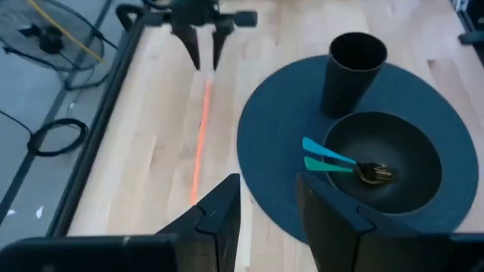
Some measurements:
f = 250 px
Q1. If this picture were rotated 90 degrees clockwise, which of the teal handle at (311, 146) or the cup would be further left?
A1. the teal handle

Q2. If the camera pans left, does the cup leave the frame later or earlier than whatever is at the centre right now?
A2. earlier

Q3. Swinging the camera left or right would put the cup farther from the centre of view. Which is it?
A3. left

